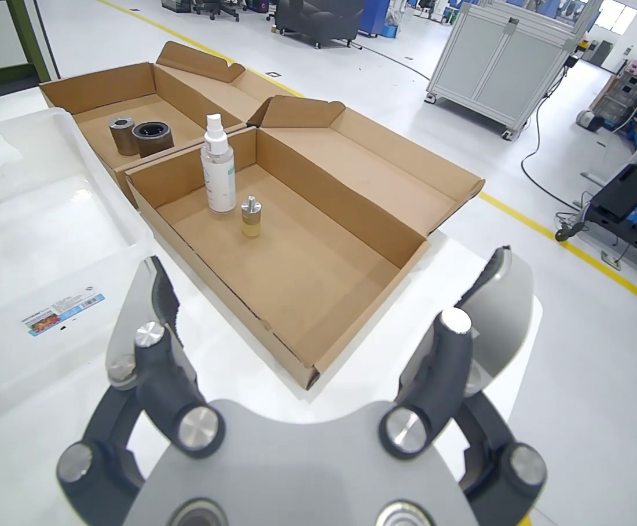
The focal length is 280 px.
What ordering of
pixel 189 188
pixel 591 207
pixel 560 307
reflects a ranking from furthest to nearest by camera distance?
pixel 591 207
pixel 560 307
pixel 189 188

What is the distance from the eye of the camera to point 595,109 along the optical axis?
2978 mm

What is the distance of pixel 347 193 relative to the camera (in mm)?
383

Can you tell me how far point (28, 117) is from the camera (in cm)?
31.1

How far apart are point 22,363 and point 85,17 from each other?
407.6 centimetres

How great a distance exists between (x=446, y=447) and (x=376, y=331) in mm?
129

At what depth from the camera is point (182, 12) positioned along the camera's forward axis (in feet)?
9.994

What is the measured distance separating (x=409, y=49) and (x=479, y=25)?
6.668ft

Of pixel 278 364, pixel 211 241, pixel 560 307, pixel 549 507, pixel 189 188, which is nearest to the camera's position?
pixel 278 364

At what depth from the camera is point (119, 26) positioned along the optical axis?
7.743ft

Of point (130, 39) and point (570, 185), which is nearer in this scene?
point (570, 185)

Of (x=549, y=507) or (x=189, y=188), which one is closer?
(x=189, y=188)

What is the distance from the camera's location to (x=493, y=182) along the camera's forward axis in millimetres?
1752

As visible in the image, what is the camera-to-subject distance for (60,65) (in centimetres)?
172.7

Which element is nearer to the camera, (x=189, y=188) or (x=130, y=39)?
(x=189, y=188)

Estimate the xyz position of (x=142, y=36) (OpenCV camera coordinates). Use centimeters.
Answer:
(-167.4, -213.6, 229.1)

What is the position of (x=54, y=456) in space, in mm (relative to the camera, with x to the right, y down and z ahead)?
(-216, 160, 216)

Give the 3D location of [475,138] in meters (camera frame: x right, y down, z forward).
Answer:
(1.268, -1.004, 2.117)

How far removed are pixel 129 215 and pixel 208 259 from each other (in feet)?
0.361

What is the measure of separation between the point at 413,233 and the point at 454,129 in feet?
7.606

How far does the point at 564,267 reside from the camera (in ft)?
4.512

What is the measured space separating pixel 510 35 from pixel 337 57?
1705 millimetres

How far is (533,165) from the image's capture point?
202.9 cm
